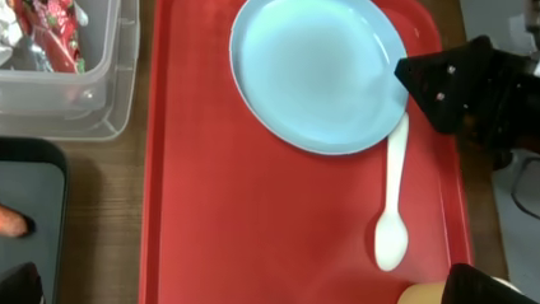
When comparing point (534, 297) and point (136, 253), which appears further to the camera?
point (534, 297)

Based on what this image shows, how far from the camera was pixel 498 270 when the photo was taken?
41.9 cm

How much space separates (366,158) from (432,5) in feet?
0.702

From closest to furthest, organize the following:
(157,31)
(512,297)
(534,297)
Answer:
(512,297) < (157,31) < (534,297)

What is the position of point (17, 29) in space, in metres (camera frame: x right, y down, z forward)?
(-0.193, -0.093, 0.300)

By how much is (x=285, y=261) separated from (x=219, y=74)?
0.586 ft

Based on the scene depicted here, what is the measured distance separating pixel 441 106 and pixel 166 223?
234mm

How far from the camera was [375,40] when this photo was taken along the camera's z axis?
17.18 inches

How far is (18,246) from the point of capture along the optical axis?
304 millimetres

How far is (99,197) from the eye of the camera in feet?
1.082

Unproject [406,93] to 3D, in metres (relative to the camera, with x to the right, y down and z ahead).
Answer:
(0.135, -0.058, 0.415)

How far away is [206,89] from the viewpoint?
0.376m

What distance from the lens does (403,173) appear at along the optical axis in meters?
0.413

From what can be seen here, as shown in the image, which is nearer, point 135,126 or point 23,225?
point 23,225

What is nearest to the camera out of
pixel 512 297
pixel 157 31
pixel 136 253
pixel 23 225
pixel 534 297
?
pixel 512 297

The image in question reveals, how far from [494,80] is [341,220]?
17.0cm

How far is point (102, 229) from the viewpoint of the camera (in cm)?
32.5

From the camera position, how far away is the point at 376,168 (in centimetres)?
40.5

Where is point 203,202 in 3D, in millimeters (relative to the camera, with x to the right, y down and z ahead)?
(-57, 43, 350)

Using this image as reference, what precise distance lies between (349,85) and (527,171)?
18.8 cm

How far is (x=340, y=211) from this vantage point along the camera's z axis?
384mm

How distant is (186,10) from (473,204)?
1.130ft

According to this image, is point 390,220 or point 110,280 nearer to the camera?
point 110,280
